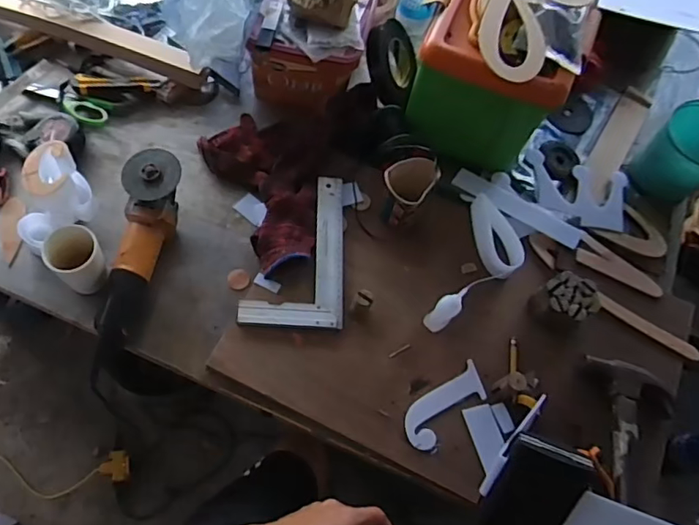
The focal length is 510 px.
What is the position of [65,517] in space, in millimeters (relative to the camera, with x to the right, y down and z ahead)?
(-721, 649, 1133)

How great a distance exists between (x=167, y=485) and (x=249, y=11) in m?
1.135

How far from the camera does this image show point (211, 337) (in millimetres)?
704

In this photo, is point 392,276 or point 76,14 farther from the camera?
point 76,14

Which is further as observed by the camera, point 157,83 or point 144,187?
point 157,83

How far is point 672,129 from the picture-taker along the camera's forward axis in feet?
2.880

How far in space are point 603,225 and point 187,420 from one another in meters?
1.057

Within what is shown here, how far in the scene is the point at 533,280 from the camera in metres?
0.784

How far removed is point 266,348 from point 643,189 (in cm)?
65.3

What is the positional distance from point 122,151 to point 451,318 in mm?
598

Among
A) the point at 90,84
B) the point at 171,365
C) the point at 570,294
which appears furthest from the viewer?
the point at 90,84

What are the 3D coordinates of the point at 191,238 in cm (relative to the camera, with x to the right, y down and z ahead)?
(-24.9, -3.6, 77.0)

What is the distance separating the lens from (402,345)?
0.730 m

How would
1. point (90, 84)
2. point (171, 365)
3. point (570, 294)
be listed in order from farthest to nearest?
point (90, 84) > point (570, 294) > point (171, 365)

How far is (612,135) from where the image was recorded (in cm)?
97.6

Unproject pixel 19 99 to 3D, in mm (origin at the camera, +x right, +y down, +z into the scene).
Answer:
(-579, -286, 839)

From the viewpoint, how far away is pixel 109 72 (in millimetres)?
894

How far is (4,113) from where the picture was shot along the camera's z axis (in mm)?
817

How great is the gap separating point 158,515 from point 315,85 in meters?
1.109

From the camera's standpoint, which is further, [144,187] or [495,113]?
[495,113]

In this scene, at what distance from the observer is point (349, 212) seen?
808 millimetres

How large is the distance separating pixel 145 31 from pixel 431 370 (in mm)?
807

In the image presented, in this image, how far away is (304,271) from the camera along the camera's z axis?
0.740 meters
